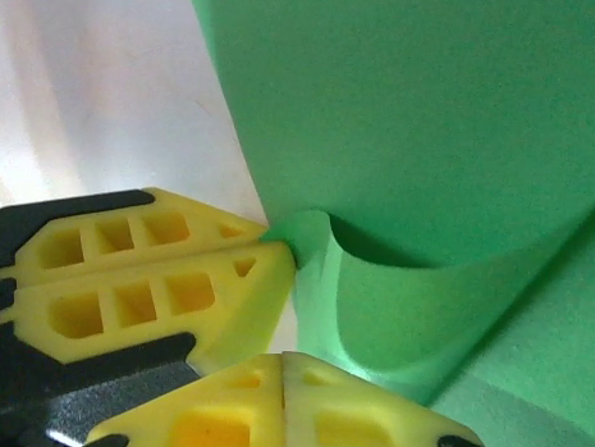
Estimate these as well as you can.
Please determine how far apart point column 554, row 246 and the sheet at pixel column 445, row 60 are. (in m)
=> approx 0.033 metres
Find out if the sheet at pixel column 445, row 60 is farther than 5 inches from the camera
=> nope
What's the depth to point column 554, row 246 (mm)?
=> Approximately 78 millimetres.
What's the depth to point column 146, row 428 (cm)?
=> It's 6.6 centimetres away.
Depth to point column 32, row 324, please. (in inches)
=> The depth is 3.9 inches.
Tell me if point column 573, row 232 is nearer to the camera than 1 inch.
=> nope
